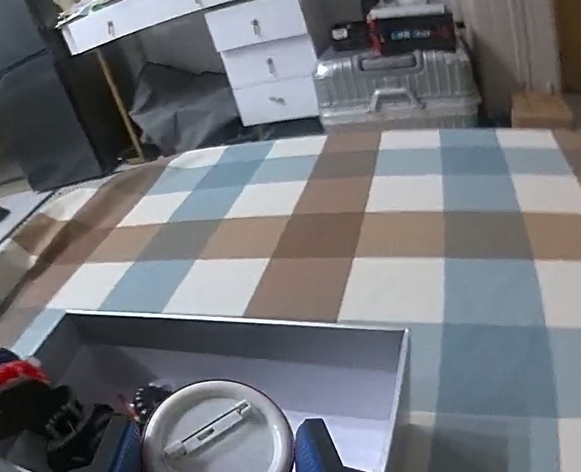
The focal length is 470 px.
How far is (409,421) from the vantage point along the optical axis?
0.681ft

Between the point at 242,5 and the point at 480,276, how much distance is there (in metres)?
1.444

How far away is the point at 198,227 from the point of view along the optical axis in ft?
1.361

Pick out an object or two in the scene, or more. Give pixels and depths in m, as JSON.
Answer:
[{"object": "round badge", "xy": [218, 451], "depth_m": 0.113}]

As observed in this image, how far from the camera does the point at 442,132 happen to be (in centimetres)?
48.3

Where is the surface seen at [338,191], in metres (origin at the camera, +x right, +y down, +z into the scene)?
(0.043, -0.039, 0.414)

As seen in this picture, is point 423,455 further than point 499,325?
No

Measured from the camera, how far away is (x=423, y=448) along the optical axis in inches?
7.62

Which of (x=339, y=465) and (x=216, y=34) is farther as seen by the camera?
(x=216, y=34)

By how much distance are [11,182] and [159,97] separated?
1.052m

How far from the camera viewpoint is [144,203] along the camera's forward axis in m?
0.491

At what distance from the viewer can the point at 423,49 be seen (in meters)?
1.205

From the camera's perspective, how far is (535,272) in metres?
0.276

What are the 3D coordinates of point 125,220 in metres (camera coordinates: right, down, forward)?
(-0.171, -0.019, 0.469)

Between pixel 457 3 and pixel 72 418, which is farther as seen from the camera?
pixel 457 3

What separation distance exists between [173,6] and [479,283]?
1.546 meters

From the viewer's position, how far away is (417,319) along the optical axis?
0.868 feet

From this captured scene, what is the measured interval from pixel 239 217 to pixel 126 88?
179.1 cm
